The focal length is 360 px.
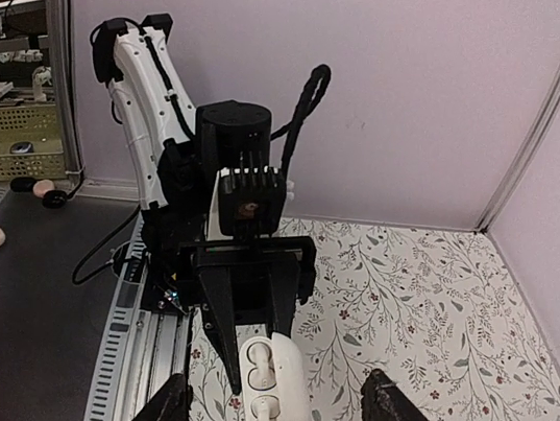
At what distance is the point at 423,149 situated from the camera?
2.377 feet

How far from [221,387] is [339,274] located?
0.30m

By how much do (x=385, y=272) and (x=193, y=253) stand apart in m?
0.51

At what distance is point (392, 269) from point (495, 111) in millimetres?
417

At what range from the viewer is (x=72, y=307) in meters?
0.48

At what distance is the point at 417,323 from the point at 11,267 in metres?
0.73

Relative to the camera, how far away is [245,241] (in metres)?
0.25

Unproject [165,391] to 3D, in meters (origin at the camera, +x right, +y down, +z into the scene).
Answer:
(-0.029, 0.047, 0.081)

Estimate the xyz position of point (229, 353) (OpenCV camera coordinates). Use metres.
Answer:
(-0.028, 0.082, 0.191)

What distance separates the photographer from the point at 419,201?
0.82 m

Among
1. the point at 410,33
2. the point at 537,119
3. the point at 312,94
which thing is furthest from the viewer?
the point at 537,119

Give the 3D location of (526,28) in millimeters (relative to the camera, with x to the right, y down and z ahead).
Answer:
(501, -363, 535)

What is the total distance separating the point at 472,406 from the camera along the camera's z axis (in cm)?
46.4

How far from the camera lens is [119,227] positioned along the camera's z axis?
612mm

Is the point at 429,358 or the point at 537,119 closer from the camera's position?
the point at 429,358

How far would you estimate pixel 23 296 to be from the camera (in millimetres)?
469

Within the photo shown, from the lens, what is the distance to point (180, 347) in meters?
0.48

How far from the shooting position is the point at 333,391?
468 millimetres

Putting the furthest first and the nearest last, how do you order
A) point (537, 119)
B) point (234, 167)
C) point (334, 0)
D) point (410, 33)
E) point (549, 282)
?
point (537, 119), point (549, 282), point (410, 33), point (334, 0), point (234, 167)

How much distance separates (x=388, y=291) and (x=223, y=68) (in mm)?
502

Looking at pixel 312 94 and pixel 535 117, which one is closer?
pixel 312 94

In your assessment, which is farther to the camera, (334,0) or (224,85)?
(224,85)

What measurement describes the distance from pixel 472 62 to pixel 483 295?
0.48 meters
